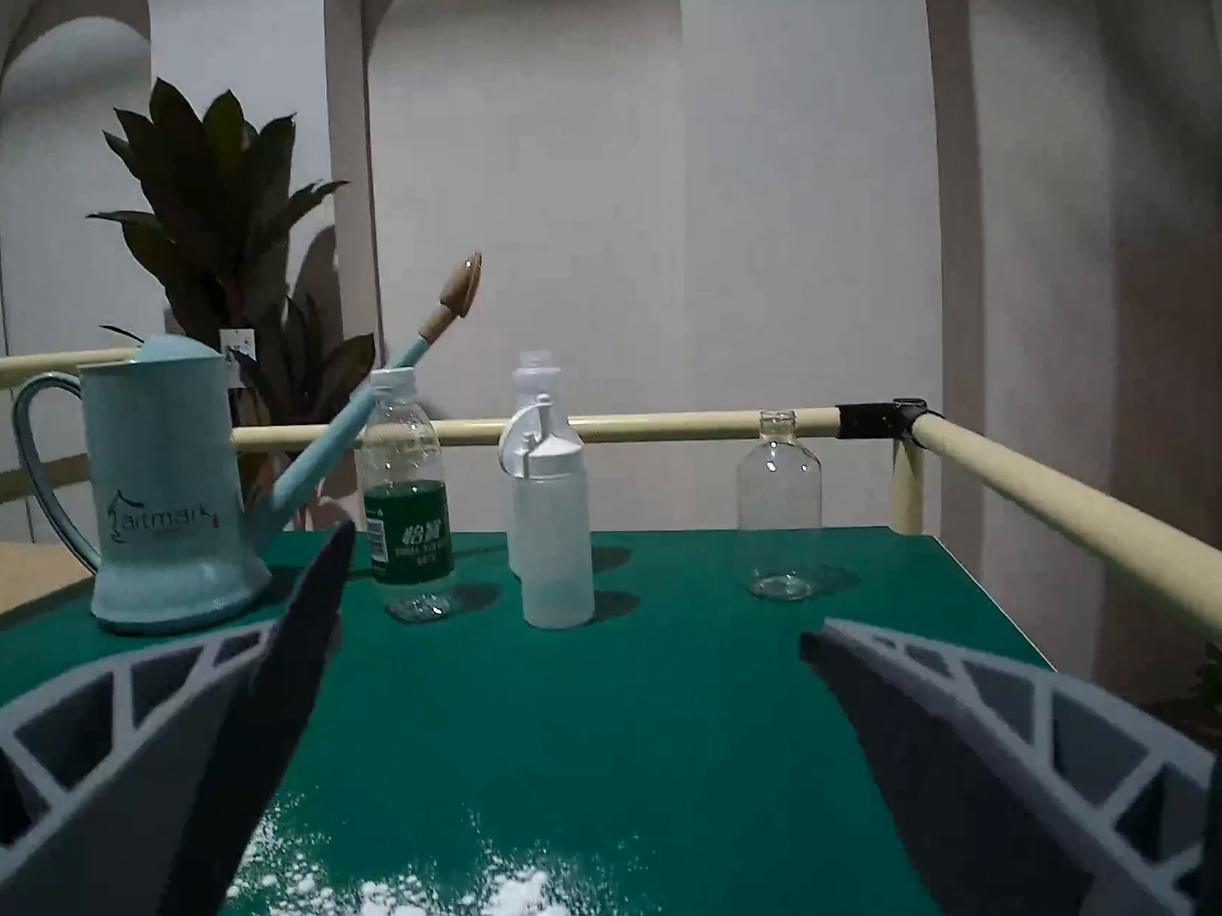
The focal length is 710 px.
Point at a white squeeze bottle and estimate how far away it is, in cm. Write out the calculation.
Pixel: (540, 458)
Edge pixels: (534, 402), (567, 627)
Size in pixels = sqrt((567 - 534)**2 + (627 - 402)**2) = 227 px
Physical size ~ 15.9 cm
Distance from the camera = focal length * physical size / size in pixels = 710 * 15.9 / 227 = 49.7 cm
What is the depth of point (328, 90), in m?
1.56
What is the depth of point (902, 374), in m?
1.44
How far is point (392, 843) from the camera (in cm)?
28.5
